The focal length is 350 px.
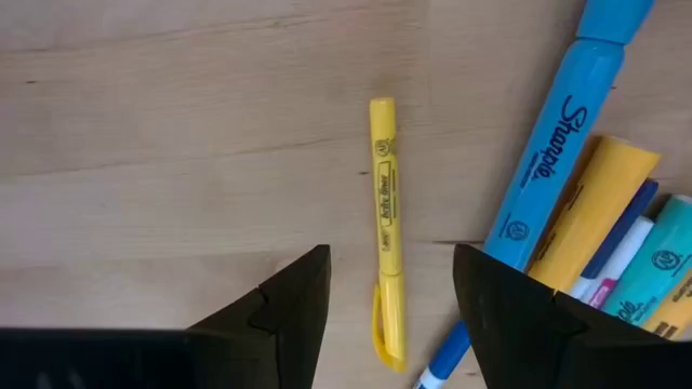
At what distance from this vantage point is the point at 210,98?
0.132 meters

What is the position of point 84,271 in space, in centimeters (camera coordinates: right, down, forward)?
(-13.1, 3.7, 17.1)

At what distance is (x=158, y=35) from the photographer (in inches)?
4.84

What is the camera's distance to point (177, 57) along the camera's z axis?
12.6cm

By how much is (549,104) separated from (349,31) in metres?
0.072

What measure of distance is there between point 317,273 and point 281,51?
0.081 metres

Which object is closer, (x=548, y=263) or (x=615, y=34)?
(x=615, y=34)

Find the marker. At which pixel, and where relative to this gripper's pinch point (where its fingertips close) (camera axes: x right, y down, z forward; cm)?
(387, 227), offset (0.6, -0.7, 3.5)

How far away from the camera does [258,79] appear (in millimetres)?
129

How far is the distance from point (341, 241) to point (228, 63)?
0.086 meters

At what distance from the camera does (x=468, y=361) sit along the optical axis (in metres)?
0.191

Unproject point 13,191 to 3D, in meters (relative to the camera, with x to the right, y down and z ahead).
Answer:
(-0.148, -0.003, 0.153)

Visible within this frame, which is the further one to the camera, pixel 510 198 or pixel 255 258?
pixel 255 258

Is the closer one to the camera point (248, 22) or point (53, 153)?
point (248, 22)

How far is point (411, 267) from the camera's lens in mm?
164

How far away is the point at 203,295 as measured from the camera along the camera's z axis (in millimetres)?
175

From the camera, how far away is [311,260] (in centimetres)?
8.9

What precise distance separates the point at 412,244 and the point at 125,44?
0.137 metres
